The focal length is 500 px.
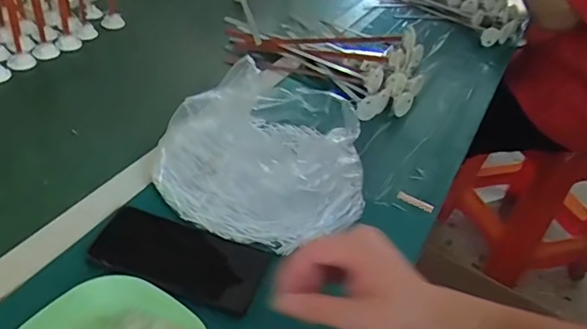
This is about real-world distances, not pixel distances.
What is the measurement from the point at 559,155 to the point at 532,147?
69 mm

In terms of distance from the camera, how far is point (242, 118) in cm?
63.0

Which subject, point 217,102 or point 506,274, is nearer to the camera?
point 217,102

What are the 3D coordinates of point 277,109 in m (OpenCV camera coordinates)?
(-0.021, -0.073, 0.667)

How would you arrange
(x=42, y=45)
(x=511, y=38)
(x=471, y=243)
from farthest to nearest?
(x=471, y=243)
(x=511, y=38)
(x=42, y=45)

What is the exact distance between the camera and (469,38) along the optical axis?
1.110 metres

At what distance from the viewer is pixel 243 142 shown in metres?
0.595

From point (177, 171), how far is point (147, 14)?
57.1 cm

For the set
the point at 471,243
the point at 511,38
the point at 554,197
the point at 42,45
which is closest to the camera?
the point at 42,45

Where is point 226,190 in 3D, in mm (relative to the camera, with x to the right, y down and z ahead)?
(-72, 28, 543)

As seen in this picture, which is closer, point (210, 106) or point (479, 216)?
point (210, 106)

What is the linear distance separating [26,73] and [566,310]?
163.5cm

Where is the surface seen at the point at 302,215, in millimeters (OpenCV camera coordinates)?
(10, 55, 544)

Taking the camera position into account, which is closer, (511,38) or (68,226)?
(68,226)

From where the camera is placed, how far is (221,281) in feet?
1.790

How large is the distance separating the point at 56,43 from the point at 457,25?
85.1cm

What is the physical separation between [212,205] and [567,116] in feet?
3.533

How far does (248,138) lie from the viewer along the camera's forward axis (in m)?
0.608

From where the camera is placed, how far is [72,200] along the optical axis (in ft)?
1.849

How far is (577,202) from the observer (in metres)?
1.803

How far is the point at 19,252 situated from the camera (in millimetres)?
476

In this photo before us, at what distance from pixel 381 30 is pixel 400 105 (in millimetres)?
363

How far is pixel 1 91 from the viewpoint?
0.715 m
